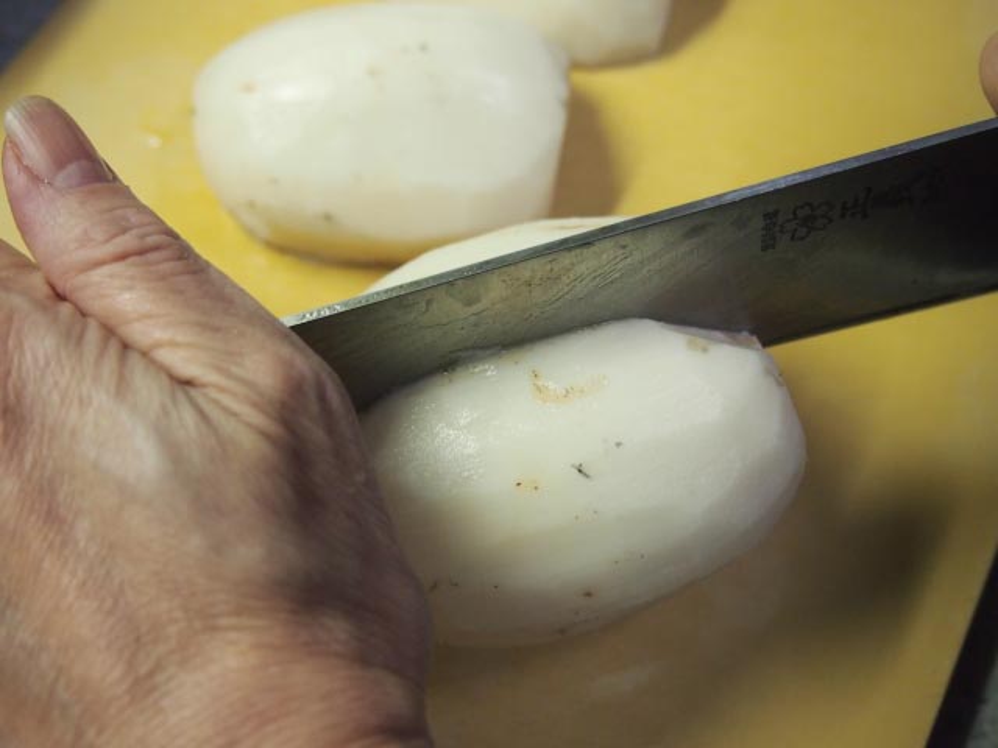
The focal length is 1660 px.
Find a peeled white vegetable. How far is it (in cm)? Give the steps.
Location: (583, 476)
Edge pixels: (396, 525), (796, 416)
Apparent span = √((796 - 396)² + (525 - 416)²) = 415 px
Real span ≈ 7.3 cm
Depth = focal length · real span / apparent span = 1660 · 7.3 / 415 = 29.2 cm
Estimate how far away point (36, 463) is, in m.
0.235
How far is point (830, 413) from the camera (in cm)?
33.8
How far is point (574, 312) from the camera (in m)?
0.298
